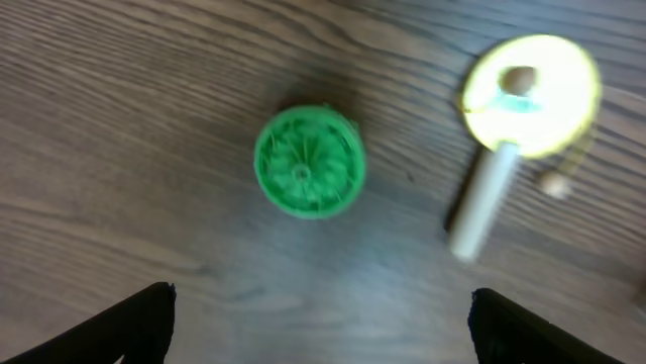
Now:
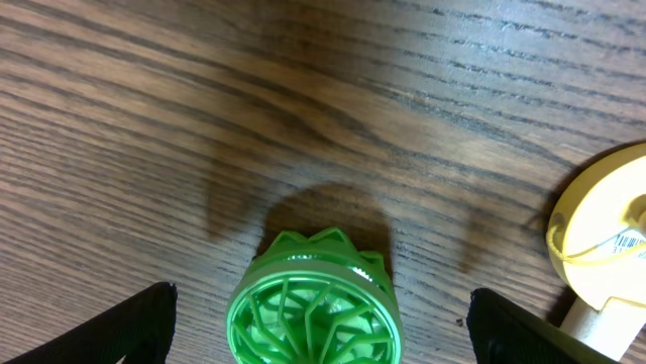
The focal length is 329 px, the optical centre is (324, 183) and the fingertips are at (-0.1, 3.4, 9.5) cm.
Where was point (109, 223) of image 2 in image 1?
[177, 106]
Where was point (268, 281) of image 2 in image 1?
[282, 120]
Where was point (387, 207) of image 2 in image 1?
[360, 88]
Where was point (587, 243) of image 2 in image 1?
[481, 100]
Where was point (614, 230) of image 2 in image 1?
[496, 90]
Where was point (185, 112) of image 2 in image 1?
[234, 24]
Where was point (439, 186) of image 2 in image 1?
[392, 72]
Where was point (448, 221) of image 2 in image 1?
[398, 98]
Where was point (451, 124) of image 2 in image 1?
[397, 29]
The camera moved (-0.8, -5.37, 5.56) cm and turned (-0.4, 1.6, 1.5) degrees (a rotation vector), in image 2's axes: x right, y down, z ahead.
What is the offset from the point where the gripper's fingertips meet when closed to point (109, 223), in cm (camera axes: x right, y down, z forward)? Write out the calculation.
Same point in image 1: (177, 106)
Lens distortion: small
Corrected for the turn = (177, 106) rotated by (0.4, -1.6, -1.5) degrees = (164, 107)
Disparity in y = 107 - 223 = -116 px
Pixels from centre = 107 - 183 = -76 px
Depth = (focal length * move down - pixels from centre * move ahead) / disparity = (329 * (-5.37) - (-76) * 5.56) / (-116) = (-1766.73 - (-422.56)) / (-116) = -1344.17 / (-116) = 11.6 cm
Right of the camera = (x - centre x) * depth / focal length = (109 - 324) * 11.6 / 329 = -7.6 cm
Down from the camera = (y - centre y) * depth / focal length = (223 - 183) * 11.6 / 329 = 1.4 cm
From the fingertips = (right, down, depth) - fingertips = (-7.6, 1.4, 11.6) - (-0.1, 3.4, 9.5) = (-7.5, -2.0, 2.1) cm
Is that point where the fingertips would close? no
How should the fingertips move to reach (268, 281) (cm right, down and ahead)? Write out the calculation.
Same point in image 1: (282, 120)
Lens distortion: small
Corrected for the turn = (282, 120) rotated by (0.4, -1.6, -1.5) degrees = (271, 119)
Disparity in y = 119 - 281 = -162 px
Pixels from centre = 119 - 183 = -64 px
Depth = (focal length * move down - pixels from centre * move ahead) / disparity = (329 * (-5.37) - (-64) * 5.56) / (-162) = (-1766.73 - (-355.84)) / (-162) = -1410.89 / (-162) = 8.7 cm
Right of the camera = (x - centre x) * depth / focal length = (268 - 324) * 8.7 / 329 = -1.5 cm
Down from the camera = (y - centre y) * depth / focal length = (281 - 183) * 8.7 / 329 = 2.6 cm
From the fingertips = (right, down, depth) - fingertips = (-1.5, 2.6, 8.7) - (-0.1, 3.4, 9.5) = (-1.4, -0.8, -0.8) cm
Is that point where the fingertips would close? maybe
